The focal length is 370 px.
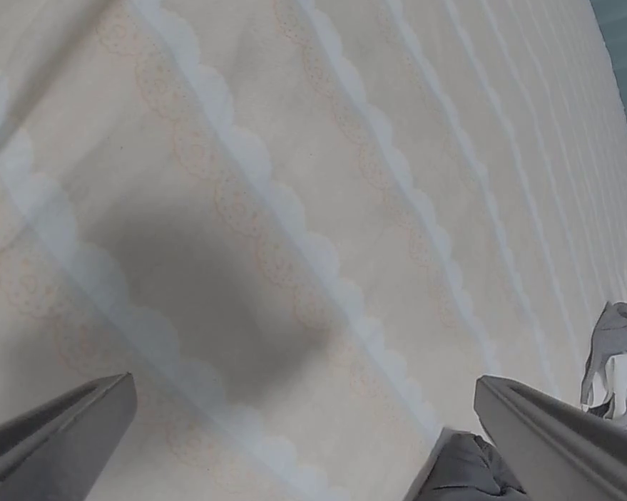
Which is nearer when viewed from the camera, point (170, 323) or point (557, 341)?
point (170, 323)

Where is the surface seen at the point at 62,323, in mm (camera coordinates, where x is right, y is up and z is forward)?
(-84, -27, 109)

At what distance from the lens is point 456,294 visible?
0.809 feet

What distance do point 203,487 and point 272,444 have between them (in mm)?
36

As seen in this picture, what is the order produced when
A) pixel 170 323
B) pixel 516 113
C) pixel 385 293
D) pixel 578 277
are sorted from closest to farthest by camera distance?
pixel 170 323 → pixel 385 293 → pixel 516 113 → pixel 578 277

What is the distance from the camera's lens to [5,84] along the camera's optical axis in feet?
0.30

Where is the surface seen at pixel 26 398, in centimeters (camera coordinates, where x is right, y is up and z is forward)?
(-9.5, -5.2, 10.1)

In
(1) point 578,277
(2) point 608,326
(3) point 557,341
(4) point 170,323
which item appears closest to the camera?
(4) point 170,323

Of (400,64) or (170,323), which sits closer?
(170,323)

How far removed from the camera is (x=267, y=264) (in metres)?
0.16

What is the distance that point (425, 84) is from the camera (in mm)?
226

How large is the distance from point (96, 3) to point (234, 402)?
16.8 centimetres

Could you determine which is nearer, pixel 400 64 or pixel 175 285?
pixel 175 285

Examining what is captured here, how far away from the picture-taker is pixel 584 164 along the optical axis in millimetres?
490

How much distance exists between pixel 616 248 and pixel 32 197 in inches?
35.68

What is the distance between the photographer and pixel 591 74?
0.60 meters

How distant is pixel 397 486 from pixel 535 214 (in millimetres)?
279

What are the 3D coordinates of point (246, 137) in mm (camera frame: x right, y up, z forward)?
(-28, 48, 149)

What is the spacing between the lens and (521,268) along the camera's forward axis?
31.6 centimetres

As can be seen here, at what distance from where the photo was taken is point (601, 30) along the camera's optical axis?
101.8 cm

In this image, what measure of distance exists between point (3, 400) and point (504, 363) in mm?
338

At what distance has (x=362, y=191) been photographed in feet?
0.63

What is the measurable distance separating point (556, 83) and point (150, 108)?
0.52m
